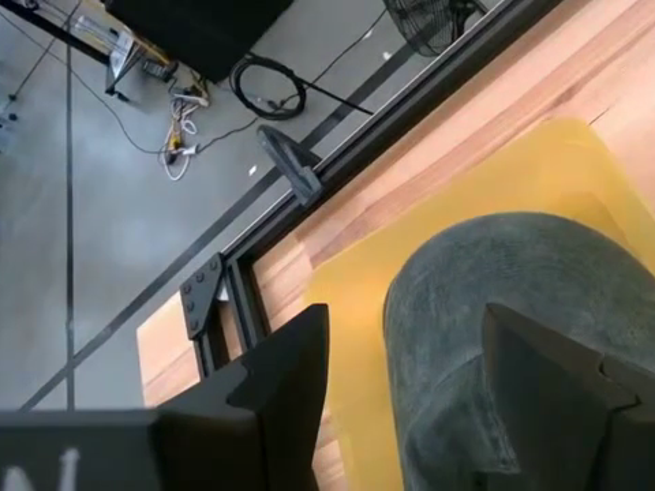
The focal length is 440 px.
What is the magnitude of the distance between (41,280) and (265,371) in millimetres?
3415

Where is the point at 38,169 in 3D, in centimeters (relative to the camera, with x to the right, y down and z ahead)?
(-221.8, -58.4, 360.7)

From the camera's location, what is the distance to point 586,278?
0.597ft

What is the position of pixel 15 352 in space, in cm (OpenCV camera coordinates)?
(-192.3, 66.6, 289.2)

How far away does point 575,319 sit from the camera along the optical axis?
6.85 inches

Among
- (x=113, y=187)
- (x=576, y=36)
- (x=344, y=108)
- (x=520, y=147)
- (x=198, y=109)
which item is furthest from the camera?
(x=113, y=187)

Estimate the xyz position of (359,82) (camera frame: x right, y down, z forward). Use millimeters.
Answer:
(126, -627, 1701)

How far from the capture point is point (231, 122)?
2125mm

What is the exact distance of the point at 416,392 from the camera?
214 millimetres

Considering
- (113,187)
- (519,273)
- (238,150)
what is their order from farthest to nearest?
(113,187) > (238,150) > (519,273)

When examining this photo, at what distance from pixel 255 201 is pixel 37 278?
201.4 centimetres

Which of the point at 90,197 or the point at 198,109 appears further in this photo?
the point at 90,197

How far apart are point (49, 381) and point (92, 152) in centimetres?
146.4

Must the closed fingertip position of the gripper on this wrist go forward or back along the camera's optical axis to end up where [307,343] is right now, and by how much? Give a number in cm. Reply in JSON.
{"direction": "back", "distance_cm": 2.4}

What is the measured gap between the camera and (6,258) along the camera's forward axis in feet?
11.450

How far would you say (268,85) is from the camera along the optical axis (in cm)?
198.6

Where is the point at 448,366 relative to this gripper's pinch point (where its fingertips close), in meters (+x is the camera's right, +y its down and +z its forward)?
(0.037, 0.037, 0.097)

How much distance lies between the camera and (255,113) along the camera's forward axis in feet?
6.187

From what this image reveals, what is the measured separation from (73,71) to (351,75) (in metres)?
3.006

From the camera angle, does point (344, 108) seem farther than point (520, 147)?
Yes

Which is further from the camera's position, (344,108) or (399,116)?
(344,108)

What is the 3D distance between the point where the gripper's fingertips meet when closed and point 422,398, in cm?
11.6

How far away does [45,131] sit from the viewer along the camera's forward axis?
148.34 inches

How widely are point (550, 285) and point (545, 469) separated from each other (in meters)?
0.130

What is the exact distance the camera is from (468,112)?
32.3cm

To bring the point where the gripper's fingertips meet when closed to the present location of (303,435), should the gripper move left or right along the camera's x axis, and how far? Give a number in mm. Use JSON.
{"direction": "left", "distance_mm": 24}

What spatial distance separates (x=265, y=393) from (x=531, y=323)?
0.057 metres
